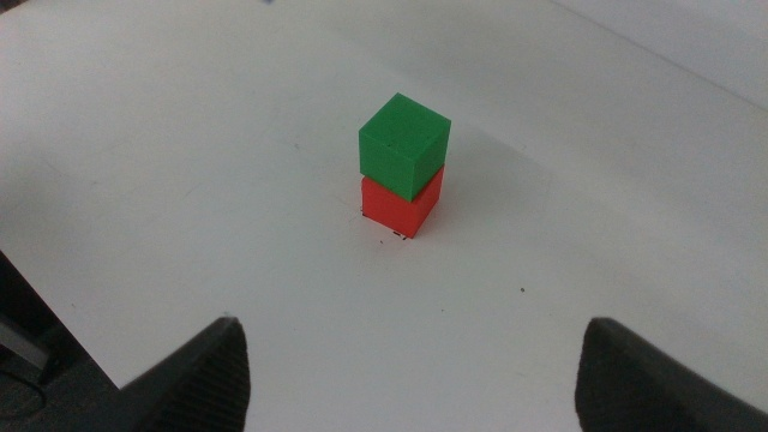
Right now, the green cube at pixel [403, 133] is 11.4 in from the gripper tips.
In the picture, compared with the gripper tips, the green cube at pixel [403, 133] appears higher.
